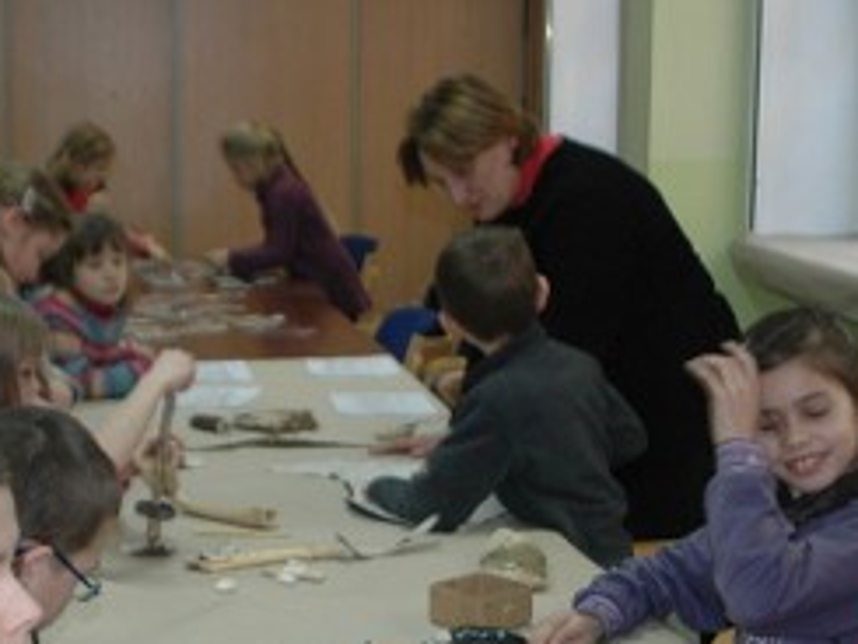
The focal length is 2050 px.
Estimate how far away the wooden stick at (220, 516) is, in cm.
380.3
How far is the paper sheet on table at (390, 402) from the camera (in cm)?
519.9
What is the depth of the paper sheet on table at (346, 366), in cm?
582.0
